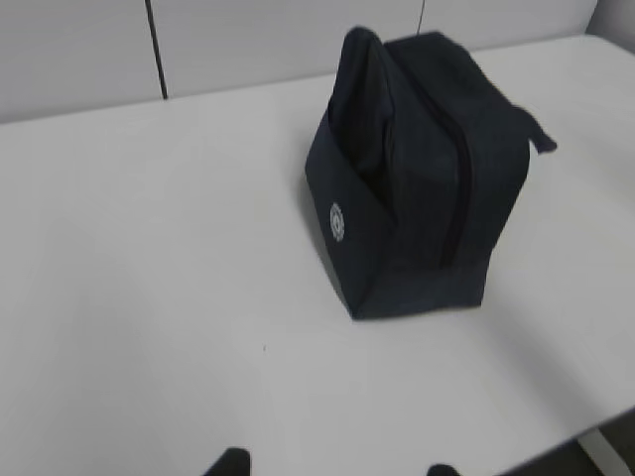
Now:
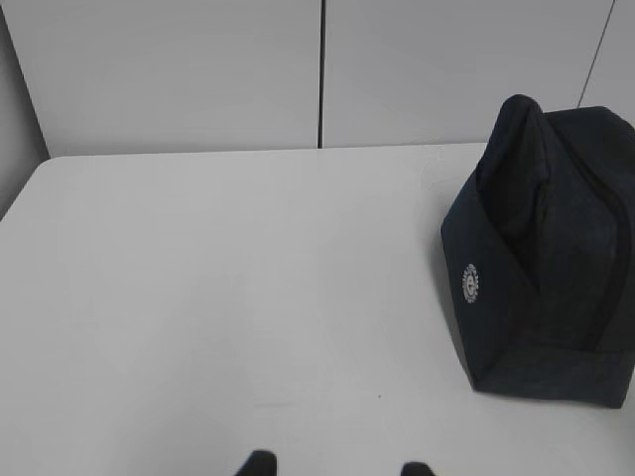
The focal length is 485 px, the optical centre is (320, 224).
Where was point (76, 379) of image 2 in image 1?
out of view
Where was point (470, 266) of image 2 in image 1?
[335, 205]
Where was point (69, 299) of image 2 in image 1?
out of view
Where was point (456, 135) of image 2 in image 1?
[308, 63]
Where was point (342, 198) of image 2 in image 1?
[200, 153]
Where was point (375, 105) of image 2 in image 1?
[216, 44]
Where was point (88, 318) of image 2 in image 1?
out of view
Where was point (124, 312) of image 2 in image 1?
out of view
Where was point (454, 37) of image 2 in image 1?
out of view
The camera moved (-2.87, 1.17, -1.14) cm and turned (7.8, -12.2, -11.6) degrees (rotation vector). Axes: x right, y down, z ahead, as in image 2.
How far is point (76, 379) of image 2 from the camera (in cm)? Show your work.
Match in image 1: out of view, so can't triangulate
Depth: about 39.1 cm
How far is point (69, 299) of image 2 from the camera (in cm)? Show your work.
Match in image 1: out of view, so can't triangulate
Depth: about 44.2 cm
